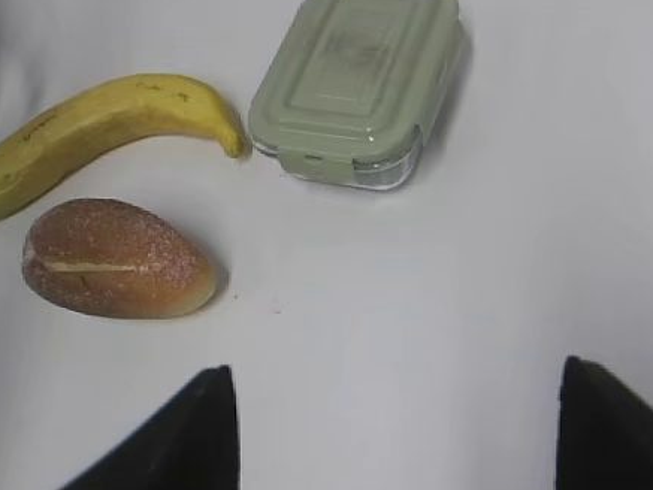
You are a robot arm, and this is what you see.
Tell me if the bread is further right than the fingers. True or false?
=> false
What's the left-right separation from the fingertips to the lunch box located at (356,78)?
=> 16 mm to the left or so.
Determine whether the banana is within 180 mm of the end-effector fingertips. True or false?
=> false
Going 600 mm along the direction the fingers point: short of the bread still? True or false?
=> false
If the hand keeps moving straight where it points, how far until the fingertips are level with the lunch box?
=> 319 mm more.
